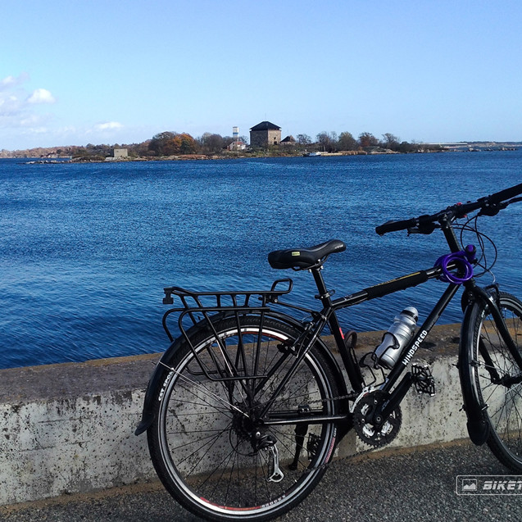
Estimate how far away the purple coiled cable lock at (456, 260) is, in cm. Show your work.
Endpoints: (433, 266), (472, 265)
Real size ≈ 22.4 cm
Apparent size = √((472 − 433)² + (266 − 265)²) = 39 px
Focal length ≈ 620 px
Depth = focal length × real size / apparent size = 620 × 22.4 / 39 = 356.1 cm
